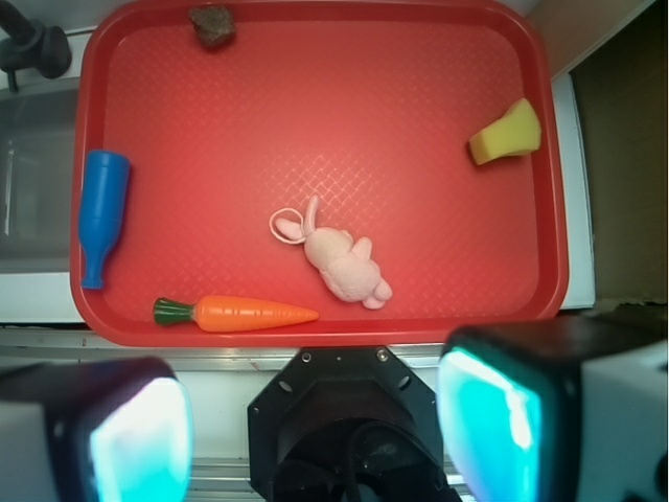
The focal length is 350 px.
1. How wide is the carrot at <245, 314> where the fingers would close on it?
A: 15 mm
B: 8 mm
C: 25 mm
C
2. The carrot at <245, 314>, length end to end?
A: 514 mm
B: 129 mm
C: 258 mm
D: 1025 mm
B
3. how far apart the yellow wedge at <507, 134> and the carrot at <245, 314>
A: 255 mm
B: 452 mm
C: 803 mm
A
4. how far away is the red tray at <314, 336> from the pink plush bunny at <345, 260>
A: 43 mm
B: 65 mm
C: 29 mm
D: 19 mm
B
